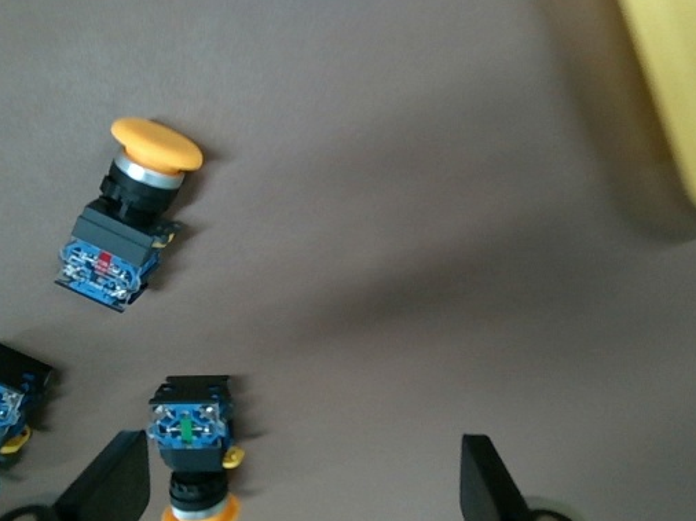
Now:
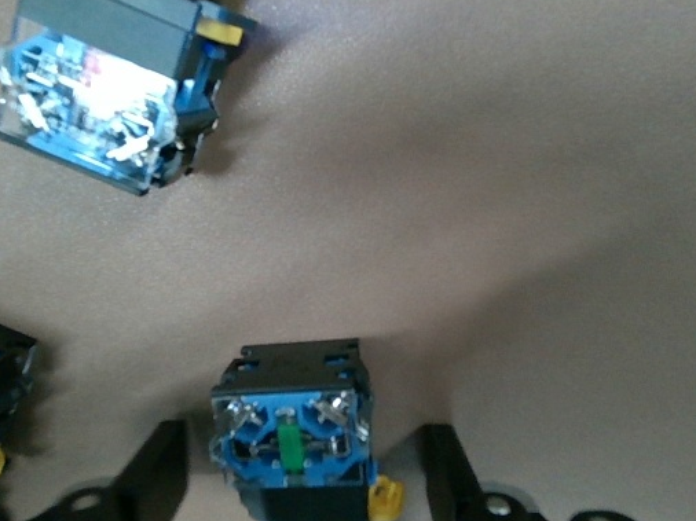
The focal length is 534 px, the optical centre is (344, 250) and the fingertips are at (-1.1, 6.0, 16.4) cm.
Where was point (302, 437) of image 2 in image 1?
[192, 425]
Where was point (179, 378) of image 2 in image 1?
[132, 391]
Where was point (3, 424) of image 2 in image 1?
[29, 413]
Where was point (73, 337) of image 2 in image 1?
[74, 366]
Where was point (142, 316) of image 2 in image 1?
[114, 358]
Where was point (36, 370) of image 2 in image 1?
[50, 384]
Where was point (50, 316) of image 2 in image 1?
[62, 354]
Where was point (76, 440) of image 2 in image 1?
[70, 422]
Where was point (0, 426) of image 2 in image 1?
[28, 414]
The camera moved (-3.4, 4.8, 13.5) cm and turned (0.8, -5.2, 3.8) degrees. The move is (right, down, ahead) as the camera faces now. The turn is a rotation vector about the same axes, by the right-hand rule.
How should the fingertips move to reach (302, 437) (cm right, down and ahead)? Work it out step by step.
Match in image 1: (192, 425)
Lens distortion: small
With the camera's turn undone = (192, 425) rotated by (-0.8, 5.2, -3.8) degrees = (254, 438)
Disparity in x = 254 − 302 = -48 px
Pixels from centre = 254 − 344 = -90 px
Depth = (focal length × move right − pixels from centre × move ahead) ÷ disparity = (534 × (-3.4) − (-90) × 13.5) ÷ (-48) = (-1815.6 − (-1215)) ÷ (-48) = -600.6 ÷ (-48) = 12.5 cm
Right of the camera = (x − centre x) × depth ÷ focal length = (302 − 344) × 12.5 ÷ 534 = -1.0 cm
Down from the camera = (y − centre y) × depth ÷ focal length = (437 − 250) × 12.5 ÷ 534 = 4.4 cm
Offset = (right, down, depth) − fingertips = (-1.0, 4.4, 12.5) − (-1.1, 6.0, 16.4) = (0.1, -1.6, -3.9) cm
Would the fingertips close on that exact spot? no
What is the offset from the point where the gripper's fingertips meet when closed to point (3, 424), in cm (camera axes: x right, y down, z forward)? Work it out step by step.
Match in image 1: (29, 413)
Lens distortion: small
With the camera's turn undone = (29, 413) rotated by (-0.8, 5.2, -3.8) degrees = (101, 432)
Disparity in x = 101 − 3 = 98 px
Pixels from centre = 101 − 344 = -243 px
Depth = (focal length × move right − pixels from centre × move ahead) ÷ disparity = (534 × (-3.4) − (-243) × 13.5) ÷ 98 = (-1815.6 − (-3280.5)) ÷ 98 = 1464.9 ÷ 98 = 14.9 cm
Right of the camera = (x − centre x) × depth ÷ focal length = (3 − 344) × 14.9 ÷ 534 = -9.5 cm
Down from the camera = (y − centre y) × depth ÷ focal length = (424 − 250) × 14.9 ÷ 534 = 4.9 cm
Offset = (right, down, depth) − fingertips = (-9.5, 4.9, 14.9) − (-1.1, 6.0, 16.4) = (-8.4, -1.1, -1.5) cm
Would the fingertips close on that exact spot? no
